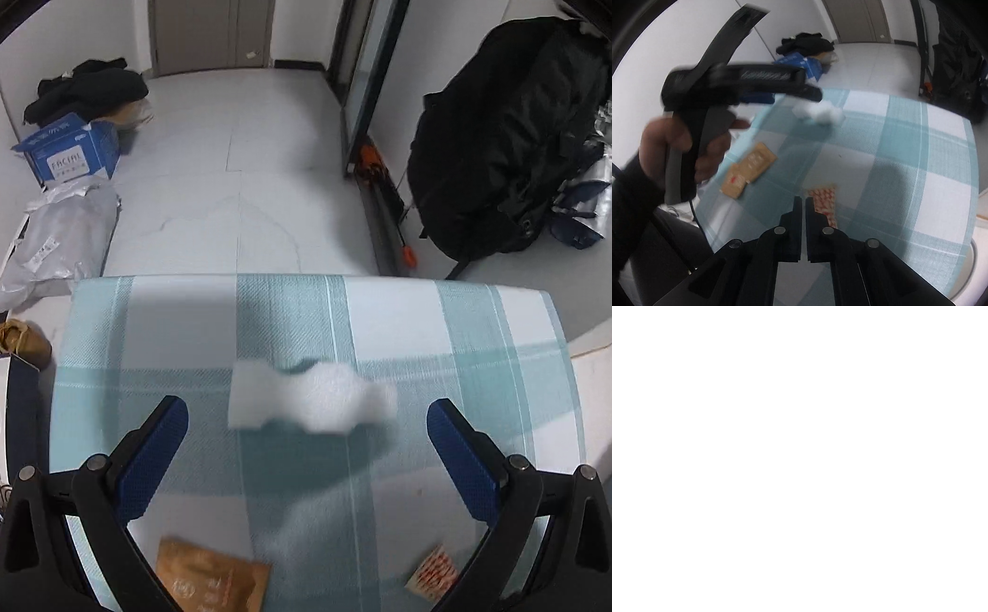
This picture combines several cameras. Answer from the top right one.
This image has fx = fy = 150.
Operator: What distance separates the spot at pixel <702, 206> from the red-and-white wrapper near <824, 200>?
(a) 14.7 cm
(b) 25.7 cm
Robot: (b)
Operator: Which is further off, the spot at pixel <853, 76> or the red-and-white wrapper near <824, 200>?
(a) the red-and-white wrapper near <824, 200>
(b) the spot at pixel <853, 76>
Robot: (b)
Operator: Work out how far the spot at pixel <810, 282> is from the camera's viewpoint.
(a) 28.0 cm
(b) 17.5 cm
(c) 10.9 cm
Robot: (c)
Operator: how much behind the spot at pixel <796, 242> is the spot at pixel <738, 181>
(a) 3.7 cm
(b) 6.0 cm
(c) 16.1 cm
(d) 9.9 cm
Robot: (c)
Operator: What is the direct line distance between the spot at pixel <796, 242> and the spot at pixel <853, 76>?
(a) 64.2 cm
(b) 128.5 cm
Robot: (b)
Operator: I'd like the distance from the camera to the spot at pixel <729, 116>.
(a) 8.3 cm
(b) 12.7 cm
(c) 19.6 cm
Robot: (b)
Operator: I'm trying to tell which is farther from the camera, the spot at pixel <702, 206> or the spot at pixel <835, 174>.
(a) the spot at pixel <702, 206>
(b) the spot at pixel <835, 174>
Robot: (a)
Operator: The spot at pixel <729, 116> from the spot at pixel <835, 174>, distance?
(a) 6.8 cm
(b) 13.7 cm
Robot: (b)
